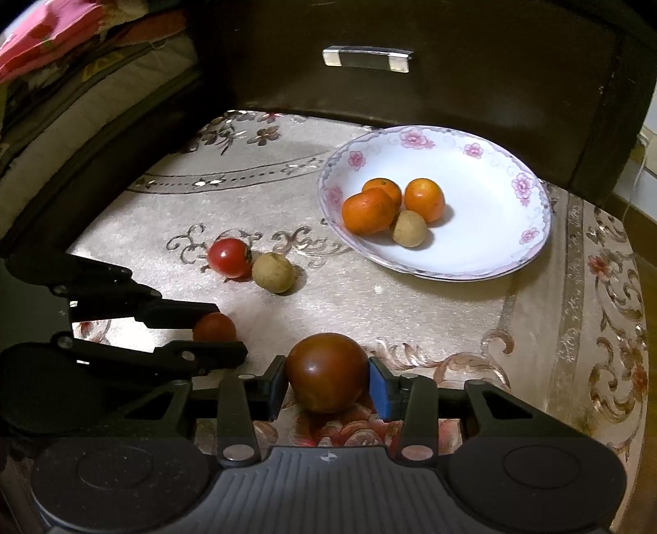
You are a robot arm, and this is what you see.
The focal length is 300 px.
What's the camera depth reading for the spot at <99, 357> (centimeters)?
9.3 cm, roughly.
What is the direct line distance between the spot at <556, 180> and the spot at <250, 158> (centimeters)?
About 32.7 cm, straight-line.
How far into the scene is the spot at <588, 278>, counting from the camera (centimeters)?
About 17.7 cm from the camera.
the depth at the spot at <437, 293> (centimeters)?
Its depth is about 19.2 cm.
the spot at <568, 237> vs the spot at <250, 158>, which is further away
That's the spot at <250, 158>.
Could you tell me how far apart the spot at <437, 293> and the spot at <568, 237> really are (centimeters)?
Just about 14.3 cm.
Camera-to-spot at <556, 180> range (centimeters)?
Roughly 22.9 cm from the viewpoint.
